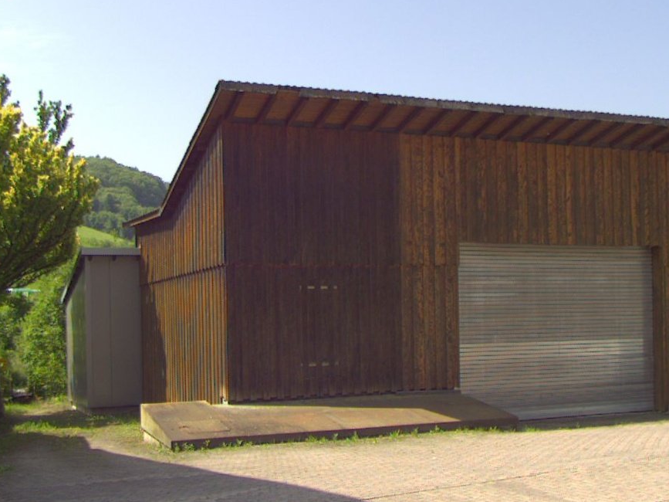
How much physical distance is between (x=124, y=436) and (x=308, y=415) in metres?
3.86

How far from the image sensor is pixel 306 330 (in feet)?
55.6

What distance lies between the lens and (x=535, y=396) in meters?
19.9

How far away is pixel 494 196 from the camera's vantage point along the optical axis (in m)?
19.3

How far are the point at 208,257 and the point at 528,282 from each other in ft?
27.5

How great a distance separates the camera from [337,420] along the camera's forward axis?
14608 millimetres

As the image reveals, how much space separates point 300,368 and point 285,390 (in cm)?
56

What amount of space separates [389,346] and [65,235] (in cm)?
1434

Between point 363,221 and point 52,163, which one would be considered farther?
point 52,163

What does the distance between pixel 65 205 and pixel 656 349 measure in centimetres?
1807

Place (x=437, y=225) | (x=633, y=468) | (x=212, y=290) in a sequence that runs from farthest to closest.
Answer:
(x=437, y=225) > (x=212, y=290) > (x=633, y=468)

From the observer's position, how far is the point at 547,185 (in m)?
19.9

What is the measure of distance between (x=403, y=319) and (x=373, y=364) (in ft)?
4.19

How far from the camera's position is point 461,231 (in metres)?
18.8

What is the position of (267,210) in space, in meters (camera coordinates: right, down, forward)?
(-1.50, -0.85, 16.66)

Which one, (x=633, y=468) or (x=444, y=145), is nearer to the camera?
(x=633, y=468)

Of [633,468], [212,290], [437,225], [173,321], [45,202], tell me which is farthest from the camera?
[45,202]

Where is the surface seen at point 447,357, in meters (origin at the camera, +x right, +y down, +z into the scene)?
(2.67, 2.46, 18.46)

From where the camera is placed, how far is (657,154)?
70.8 ft

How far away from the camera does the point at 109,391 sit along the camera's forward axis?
24491 mm

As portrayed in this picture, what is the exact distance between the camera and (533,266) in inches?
791

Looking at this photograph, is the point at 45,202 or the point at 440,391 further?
the point at 45,202

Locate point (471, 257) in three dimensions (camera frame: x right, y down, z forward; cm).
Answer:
(334, 17, 1932)
